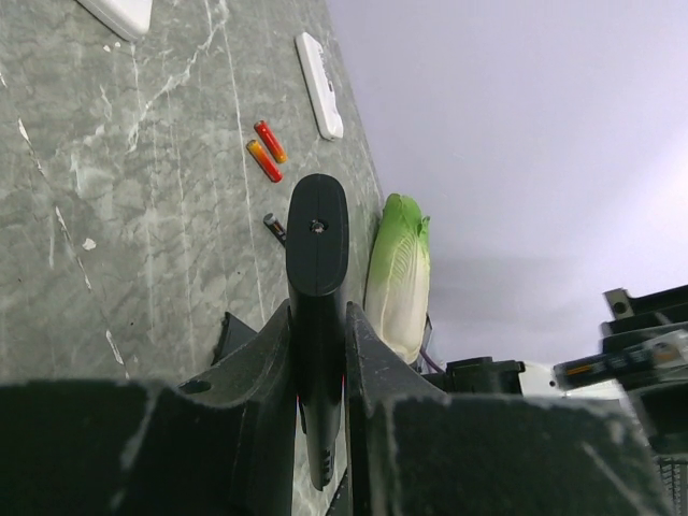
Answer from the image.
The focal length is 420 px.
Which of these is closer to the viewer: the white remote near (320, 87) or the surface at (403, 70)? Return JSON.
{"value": "white remote near (320, 87)"}

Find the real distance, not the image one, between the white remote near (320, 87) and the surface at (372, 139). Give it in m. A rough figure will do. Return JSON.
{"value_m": 0.26}

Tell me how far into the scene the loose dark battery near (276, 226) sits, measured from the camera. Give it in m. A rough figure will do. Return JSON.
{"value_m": 0.36}

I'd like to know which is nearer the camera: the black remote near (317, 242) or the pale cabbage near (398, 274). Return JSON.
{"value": "black remote"}

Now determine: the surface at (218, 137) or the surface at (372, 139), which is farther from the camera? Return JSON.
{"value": "surface at (372, 139)"}

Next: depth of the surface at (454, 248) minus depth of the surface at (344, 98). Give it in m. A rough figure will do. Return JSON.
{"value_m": 0.11}

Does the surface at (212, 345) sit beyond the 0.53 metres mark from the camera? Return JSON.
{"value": false}

